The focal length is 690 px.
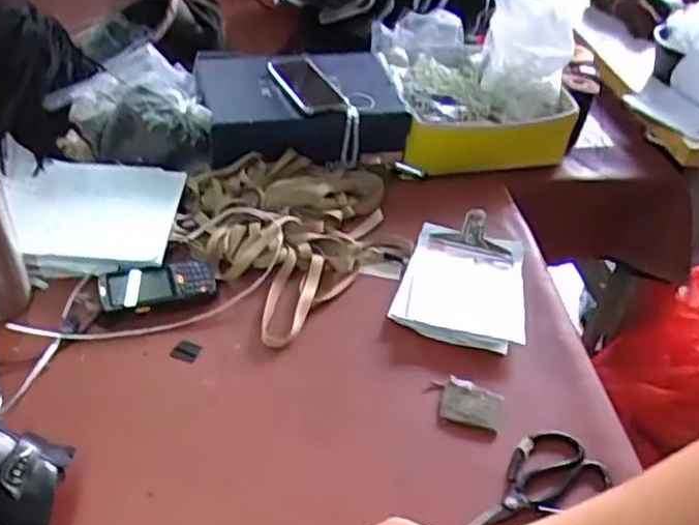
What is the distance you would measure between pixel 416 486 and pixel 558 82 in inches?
35.01

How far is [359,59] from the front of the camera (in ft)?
4.57

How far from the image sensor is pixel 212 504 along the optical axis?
72.8 centimetres

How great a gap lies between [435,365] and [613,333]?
982mm

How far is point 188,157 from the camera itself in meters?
1.13

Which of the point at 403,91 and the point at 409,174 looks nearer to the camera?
the point at 409,174

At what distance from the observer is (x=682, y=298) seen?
5.829ft

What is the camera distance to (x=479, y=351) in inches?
35.24

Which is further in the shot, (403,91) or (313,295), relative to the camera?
(403,91)

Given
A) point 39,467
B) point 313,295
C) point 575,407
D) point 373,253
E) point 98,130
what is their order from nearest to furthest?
point 39,467 < point 575,407 < point 313,295 < point 373,253 < point 98,130

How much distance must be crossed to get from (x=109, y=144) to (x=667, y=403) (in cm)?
125.2

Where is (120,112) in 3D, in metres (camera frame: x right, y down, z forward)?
(-0.377, -0.247, 1.126)

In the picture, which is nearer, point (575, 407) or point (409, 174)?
point (575, 407)

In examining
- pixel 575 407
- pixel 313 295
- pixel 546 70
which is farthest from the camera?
pixel 546 70

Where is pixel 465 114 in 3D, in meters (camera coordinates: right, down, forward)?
(0.214, -0.274, 1.304)

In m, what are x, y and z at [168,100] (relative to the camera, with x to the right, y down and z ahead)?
(-0.302, -0.268, 1.143)

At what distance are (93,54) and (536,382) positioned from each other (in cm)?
115.3

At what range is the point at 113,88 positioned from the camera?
1.22 meters

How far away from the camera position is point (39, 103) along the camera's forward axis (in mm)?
1064

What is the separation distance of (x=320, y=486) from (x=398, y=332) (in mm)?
230

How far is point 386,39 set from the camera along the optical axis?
5.634 ft

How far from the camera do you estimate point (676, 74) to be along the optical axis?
1.51 metres

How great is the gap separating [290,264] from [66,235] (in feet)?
1.27
